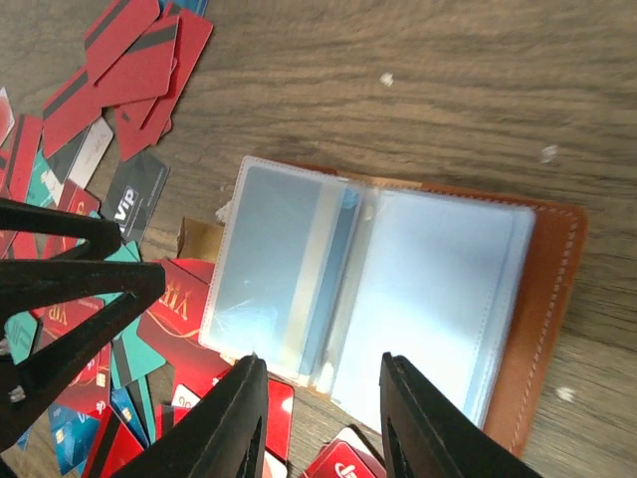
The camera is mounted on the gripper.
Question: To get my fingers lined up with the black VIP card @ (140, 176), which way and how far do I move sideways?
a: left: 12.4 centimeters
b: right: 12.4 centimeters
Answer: a

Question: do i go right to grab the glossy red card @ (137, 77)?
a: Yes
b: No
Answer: b

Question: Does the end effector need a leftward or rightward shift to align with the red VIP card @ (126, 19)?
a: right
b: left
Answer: b

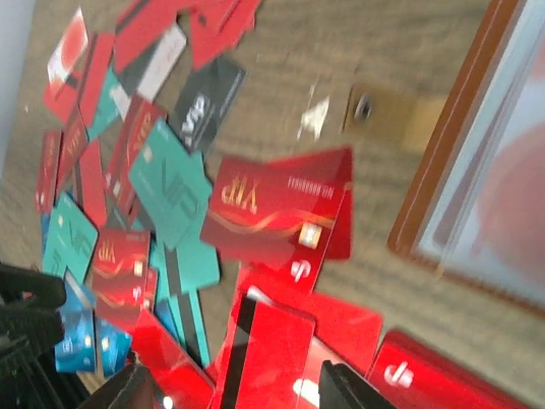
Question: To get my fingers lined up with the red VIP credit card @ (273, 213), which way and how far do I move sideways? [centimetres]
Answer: Right: 2.0 centimeters.

